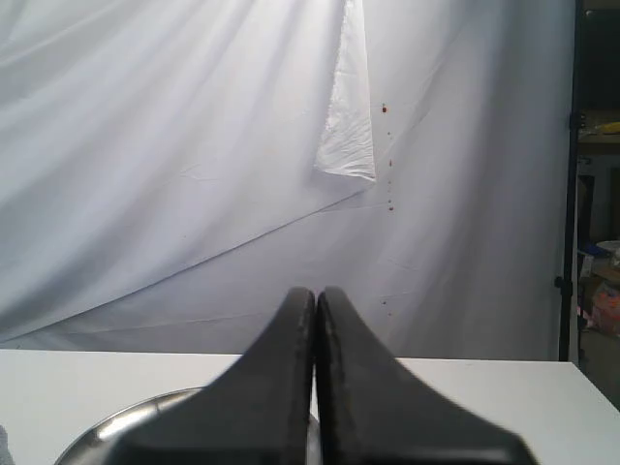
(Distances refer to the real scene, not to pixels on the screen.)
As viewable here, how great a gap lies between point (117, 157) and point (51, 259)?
320 mm

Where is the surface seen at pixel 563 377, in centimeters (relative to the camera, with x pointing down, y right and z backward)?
(21.7, 33.5, -63.6)

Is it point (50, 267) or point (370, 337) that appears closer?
point (370, 337)

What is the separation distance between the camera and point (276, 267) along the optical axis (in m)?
1.240

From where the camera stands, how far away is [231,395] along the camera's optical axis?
0.068 metres

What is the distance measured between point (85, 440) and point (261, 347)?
521 millimetres

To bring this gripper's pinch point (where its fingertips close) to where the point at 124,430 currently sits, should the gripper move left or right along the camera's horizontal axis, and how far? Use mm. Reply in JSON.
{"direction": "left", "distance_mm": 205}

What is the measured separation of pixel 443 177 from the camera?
1203 millimetres

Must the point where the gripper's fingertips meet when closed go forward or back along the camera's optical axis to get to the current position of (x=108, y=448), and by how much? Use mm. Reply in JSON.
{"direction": "forward", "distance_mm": 381}

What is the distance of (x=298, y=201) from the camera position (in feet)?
3.960

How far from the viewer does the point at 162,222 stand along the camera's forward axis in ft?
4.002

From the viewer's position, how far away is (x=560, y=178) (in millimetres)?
1186

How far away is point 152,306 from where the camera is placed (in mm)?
1260

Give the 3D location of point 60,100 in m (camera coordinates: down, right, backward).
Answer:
(-0.273, -0.603, -1.168)

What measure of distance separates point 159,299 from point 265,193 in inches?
15.72

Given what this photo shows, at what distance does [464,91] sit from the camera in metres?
1.175

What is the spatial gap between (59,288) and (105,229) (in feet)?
0.669

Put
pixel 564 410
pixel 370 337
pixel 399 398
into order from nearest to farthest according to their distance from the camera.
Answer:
pixel 399 398, pixel 370 337, pixel 564 410

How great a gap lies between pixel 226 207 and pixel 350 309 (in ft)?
3.722

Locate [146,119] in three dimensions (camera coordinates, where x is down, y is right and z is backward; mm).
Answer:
(-228, -398, -1175)

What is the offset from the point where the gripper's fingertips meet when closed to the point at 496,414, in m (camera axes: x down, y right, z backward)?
(0.200, 0.216, -0.439)

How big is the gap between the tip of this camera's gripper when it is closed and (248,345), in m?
1.200

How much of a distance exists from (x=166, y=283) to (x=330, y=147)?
552mm

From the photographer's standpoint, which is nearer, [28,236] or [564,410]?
[564,410]

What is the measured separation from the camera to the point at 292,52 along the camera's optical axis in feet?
3.765

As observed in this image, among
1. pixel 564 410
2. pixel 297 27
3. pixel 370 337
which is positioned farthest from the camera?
pixel 297 27

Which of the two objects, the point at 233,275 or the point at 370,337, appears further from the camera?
the point at 233,275
